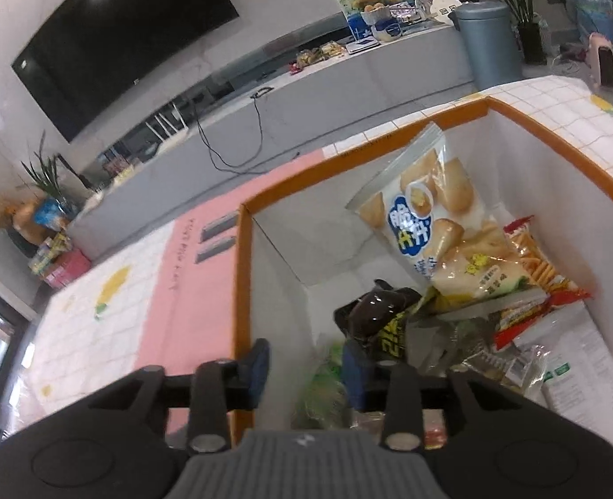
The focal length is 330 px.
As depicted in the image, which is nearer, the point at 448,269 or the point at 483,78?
the point at 448,269

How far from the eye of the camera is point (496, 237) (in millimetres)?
170

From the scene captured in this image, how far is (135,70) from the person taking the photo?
1.320 m

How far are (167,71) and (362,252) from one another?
1657 mm

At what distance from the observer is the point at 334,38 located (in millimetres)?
1423

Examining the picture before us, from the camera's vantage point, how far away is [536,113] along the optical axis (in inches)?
13.25

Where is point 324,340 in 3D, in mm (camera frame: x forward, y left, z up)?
(255, -14, -71)

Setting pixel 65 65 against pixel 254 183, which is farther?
pixel 65 65

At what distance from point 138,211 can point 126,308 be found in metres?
1.449

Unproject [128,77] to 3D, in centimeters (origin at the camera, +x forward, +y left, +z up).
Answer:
(133.9, 89.3, 87.8)

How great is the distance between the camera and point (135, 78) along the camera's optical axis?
1.347 metres

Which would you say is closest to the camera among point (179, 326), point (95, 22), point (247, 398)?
point (247, 398)

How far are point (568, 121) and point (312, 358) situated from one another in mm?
415

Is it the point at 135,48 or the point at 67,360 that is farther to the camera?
the point at 135,48

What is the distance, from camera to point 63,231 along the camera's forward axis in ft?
5.809

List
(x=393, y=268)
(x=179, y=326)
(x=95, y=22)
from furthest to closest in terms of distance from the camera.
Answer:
1. (x=95, y=22)
2. (x=179, y=326)
3. (x=393, y=268)

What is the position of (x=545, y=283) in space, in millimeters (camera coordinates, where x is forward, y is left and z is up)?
(168, -150, -19)

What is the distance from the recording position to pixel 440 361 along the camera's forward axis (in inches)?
7.26

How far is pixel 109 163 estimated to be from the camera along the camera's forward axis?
178.2cm

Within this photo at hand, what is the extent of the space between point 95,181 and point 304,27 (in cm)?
160.1

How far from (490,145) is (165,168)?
1600mm

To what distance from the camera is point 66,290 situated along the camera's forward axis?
0.661 meters

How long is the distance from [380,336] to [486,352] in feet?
0.225
